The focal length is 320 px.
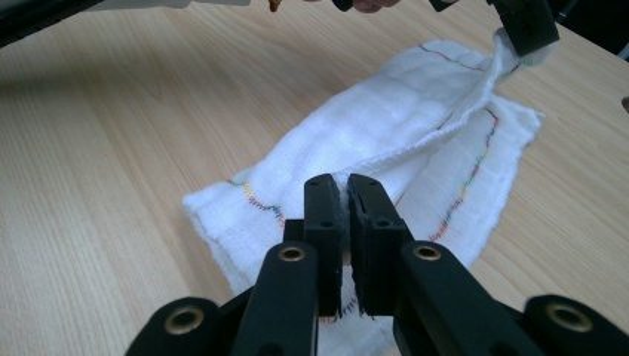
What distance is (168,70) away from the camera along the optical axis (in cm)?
25.7

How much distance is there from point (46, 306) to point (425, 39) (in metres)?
0.374

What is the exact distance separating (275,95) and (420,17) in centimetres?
22.7

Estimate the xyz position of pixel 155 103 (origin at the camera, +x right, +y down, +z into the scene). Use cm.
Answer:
(-11.6, -5.5, 23.5)

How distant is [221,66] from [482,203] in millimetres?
228

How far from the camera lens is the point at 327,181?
109 millimetres

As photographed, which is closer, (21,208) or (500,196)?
(21,208)

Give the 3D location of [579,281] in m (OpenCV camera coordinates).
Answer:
(0.165, 0.064, 0.199)

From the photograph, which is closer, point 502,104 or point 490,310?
point 490,310

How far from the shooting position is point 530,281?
194 mm

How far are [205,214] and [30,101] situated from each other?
15.5cm

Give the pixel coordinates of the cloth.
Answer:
[399, 125]

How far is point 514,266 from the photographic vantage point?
0.651ft

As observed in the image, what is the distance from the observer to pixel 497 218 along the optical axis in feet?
0.704

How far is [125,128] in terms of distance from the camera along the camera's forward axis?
218 millimetres

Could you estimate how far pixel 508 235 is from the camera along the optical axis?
0.694 ft

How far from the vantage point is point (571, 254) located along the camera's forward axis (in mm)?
210

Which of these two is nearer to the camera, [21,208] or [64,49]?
[21,208]
